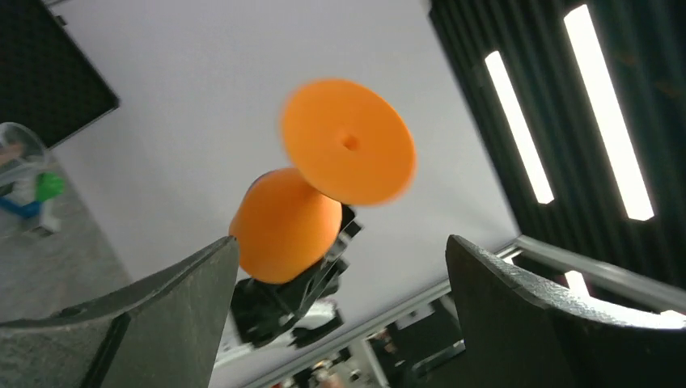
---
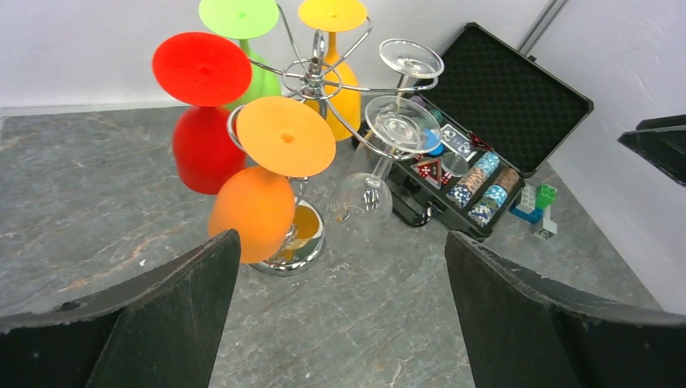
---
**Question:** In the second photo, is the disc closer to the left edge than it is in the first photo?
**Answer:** Yes

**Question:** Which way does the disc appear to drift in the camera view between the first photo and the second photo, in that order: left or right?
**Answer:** Left

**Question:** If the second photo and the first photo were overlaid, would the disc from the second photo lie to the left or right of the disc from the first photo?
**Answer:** Left

